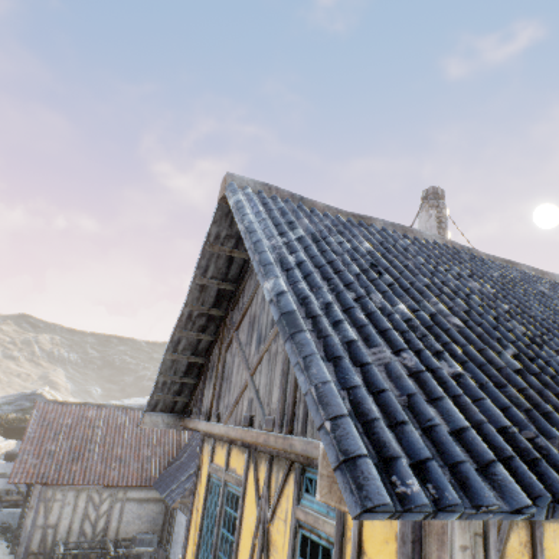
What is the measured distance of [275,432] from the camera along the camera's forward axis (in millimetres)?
4310

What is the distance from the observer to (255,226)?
4.34m

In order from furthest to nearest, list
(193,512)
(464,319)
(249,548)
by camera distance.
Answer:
(193,512), (249,548), (464,319)

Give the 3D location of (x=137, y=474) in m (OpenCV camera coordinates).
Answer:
(-5.98, 8.36, 21.07)

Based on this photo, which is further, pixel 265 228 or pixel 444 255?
pixel 444 255

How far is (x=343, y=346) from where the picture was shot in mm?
2938

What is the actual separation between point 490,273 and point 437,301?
7.77 ft

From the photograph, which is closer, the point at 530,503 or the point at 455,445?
the point at 530,503

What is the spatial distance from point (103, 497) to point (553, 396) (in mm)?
20958

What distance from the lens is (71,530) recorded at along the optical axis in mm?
19643

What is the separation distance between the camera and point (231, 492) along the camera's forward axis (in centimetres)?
596

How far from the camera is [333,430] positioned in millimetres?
2134

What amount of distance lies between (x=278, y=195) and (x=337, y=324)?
124 inches

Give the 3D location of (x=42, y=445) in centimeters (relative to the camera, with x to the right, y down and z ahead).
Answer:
(-978, 691, 2077)

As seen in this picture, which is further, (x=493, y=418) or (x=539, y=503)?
(x=493, y=418)

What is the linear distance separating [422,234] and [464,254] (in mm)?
681

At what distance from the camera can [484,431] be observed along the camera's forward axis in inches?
98.0

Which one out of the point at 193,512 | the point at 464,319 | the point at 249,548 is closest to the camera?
the point at 464,319

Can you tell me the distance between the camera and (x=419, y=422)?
2.42m

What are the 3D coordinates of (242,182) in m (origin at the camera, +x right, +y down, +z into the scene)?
(-0.43, -1.23, 5.78)

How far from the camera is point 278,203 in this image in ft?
18.3

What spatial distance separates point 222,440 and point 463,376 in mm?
4389

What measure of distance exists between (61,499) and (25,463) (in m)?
2.06
